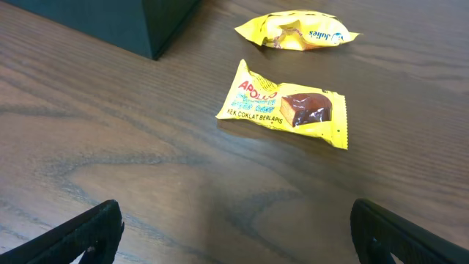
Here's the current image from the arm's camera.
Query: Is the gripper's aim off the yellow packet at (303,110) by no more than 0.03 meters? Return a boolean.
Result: false
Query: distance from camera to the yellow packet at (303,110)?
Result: about 0.195 meters
